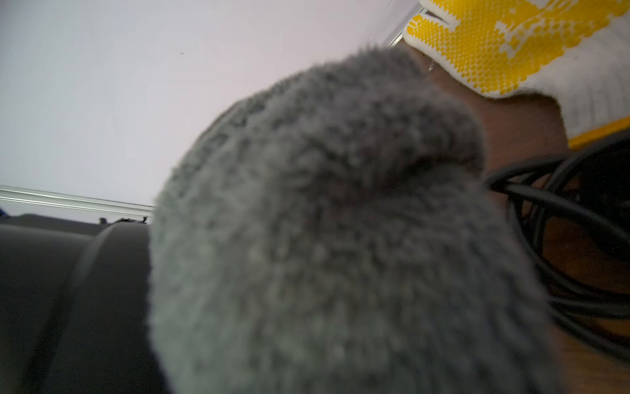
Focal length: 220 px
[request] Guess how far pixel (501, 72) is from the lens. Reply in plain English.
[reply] Depth: 15.0cm.
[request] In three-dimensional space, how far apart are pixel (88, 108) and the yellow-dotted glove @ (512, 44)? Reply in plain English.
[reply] It's about 68.6cm.
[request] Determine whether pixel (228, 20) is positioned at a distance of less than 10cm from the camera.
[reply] nope
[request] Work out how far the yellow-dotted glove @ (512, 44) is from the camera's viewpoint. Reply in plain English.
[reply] 14.4cm from the camera.
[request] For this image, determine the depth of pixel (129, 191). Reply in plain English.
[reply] Approximately 68.0cm.
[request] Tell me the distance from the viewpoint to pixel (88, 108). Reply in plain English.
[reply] Somewhere near 45.6cm.
